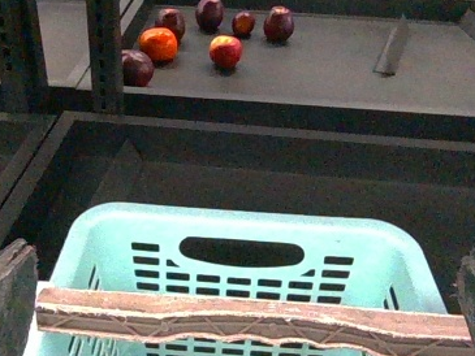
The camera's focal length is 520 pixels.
- How far ahead of the fingertips is the handle, measured along the gripper's pointing direction?
- 7.2 cm
- Relative to the gripper, is the handle on the left?
- No
